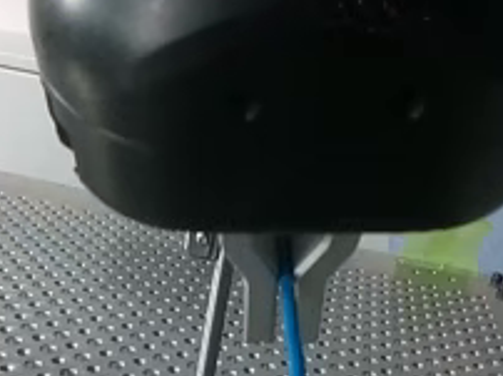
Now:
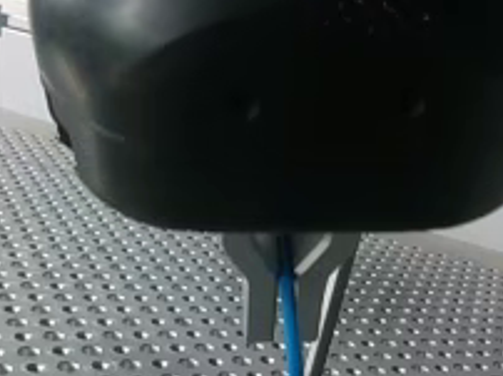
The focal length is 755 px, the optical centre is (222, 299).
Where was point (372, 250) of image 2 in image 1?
hidden
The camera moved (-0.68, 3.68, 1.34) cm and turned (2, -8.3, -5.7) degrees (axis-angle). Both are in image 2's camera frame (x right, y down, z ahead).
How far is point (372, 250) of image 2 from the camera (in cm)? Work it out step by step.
Match in image 1: hidden, so can't triangulate
Depth ≈ 60.1 cm
